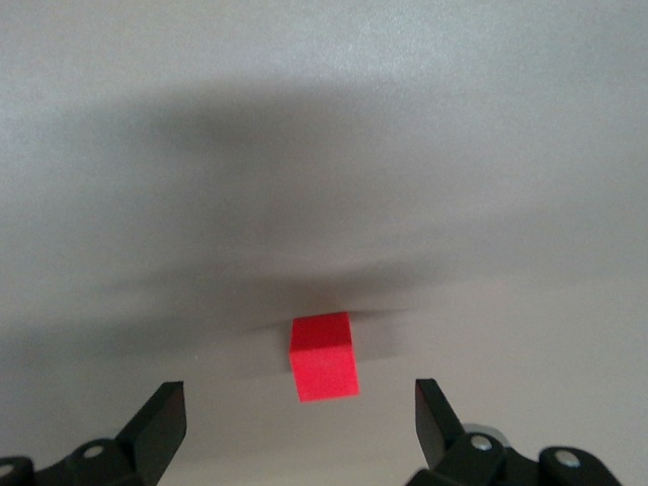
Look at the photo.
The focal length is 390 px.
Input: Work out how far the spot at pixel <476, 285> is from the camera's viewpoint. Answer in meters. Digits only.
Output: 0.235
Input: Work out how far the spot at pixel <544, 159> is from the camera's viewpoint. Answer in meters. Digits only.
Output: 0.208
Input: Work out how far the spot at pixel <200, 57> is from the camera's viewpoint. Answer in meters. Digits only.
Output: 0.188
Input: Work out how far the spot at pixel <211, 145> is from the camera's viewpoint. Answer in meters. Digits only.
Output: 0.204
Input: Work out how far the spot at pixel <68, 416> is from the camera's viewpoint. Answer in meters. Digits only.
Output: 0.268
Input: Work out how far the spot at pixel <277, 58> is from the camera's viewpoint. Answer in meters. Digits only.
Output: 0.189
